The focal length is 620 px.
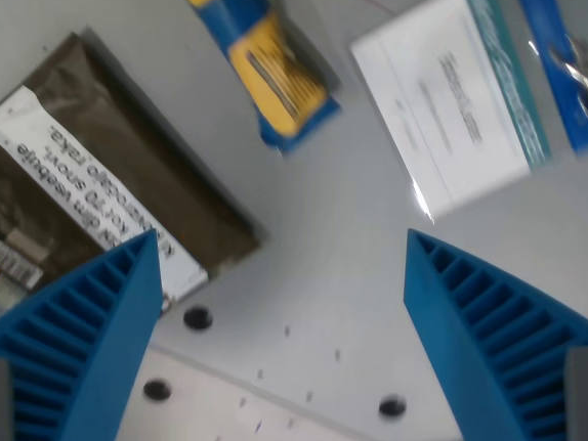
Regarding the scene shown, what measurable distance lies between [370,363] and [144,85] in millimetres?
216

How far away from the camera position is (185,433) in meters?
0.41

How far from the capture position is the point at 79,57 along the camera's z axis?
31.1 centimetres

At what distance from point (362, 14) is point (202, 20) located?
0.08 metres

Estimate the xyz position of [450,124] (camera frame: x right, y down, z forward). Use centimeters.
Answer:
(8.3, -5.1, 33.3)

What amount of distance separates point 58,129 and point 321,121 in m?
0.14

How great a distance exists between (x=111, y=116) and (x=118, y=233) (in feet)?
0.23

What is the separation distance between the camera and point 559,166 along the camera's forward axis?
342 millimetres

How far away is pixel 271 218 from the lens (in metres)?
0.35

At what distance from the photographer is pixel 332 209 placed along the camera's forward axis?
352 millimetres

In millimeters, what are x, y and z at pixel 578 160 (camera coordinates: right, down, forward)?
(154, -33, 341)

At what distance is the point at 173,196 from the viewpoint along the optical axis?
0.34 metres

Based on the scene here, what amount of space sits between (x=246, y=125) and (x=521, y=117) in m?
0.14

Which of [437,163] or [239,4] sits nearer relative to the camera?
[239,4]

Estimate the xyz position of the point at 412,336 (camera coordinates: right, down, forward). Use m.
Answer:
(0.073, 0.072, 0.384)

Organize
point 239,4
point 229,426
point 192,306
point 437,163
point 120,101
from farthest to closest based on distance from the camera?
point 229,426 > point 192,306 > point 437,163 > point 120,101 > point 239,4

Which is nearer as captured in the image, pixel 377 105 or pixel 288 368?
pixel 377 105

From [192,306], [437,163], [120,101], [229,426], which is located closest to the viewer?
[120,101]

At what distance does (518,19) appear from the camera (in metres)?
0.31

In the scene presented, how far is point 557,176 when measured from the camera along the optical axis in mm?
345

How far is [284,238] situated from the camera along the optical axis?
359mm

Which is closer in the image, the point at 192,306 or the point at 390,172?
the point at 390,172

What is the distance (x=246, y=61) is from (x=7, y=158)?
0.475 ft
